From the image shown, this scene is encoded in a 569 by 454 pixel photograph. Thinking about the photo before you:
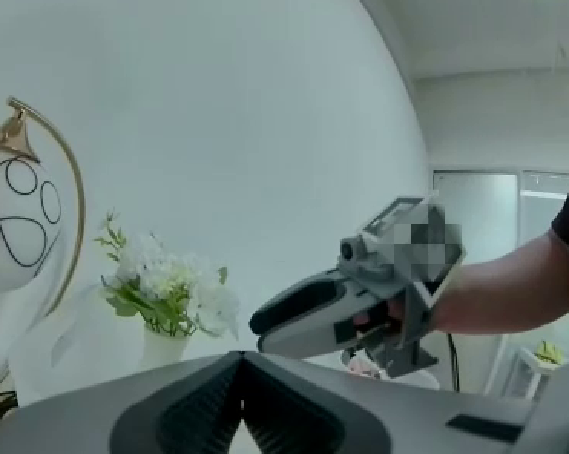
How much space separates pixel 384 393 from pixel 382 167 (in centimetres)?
121.6

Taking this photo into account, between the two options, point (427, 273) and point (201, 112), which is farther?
point (201, 112)

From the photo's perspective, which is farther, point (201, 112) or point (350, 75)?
point (350, 75)

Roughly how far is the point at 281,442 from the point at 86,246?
12.81 inches

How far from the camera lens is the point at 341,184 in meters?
0.805

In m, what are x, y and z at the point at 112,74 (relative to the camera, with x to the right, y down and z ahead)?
(-0.251, -0.244, 0.259)

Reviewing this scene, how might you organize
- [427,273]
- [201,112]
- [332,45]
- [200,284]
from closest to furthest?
[427,273] → [200,284] → [201,112] → [332,45]

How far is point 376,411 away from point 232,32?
0.623m

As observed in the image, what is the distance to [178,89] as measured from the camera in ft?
1.142

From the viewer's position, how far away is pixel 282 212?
1.910 feet

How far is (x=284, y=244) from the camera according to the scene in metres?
0.598

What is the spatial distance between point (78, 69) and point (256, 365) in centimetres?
42.6

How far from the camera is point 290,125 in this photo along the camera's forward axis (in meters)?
0.583

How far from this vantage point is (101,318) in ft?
0.841

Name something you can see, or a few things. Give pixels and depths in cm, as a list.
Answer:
- flowers (160, 286): 18.8 cm

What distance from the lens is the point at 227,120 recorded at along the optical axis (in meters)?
0.435

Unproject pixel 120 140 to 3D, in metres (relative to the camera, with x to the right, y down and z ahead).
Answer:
(-0.241, -0.136, 0.283)

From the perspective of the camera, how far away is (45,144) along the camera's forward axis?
153 mm
